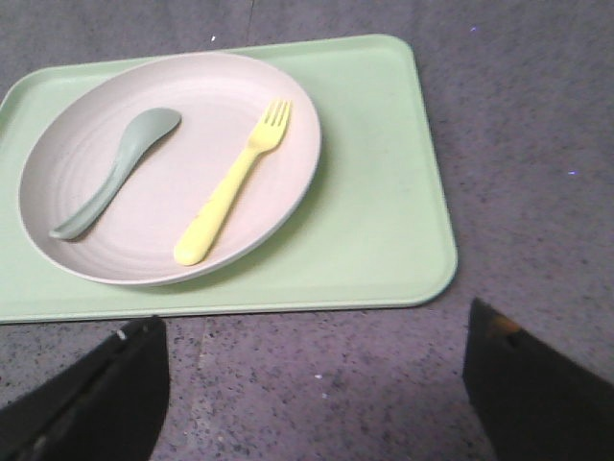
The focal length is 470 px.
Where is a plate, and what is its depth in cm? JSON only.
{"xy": [221, 91], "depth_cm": 41.8}
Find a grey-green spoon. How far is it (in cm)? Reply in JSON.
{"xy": [152, 124], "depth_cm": 38.7}
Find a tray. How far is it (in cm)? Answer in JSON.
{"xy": [367, 239], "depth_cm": 31.6}
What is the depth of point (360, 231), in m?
0.321
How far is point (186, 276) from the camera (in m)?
0.283
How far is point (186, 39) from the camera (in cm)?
48.7
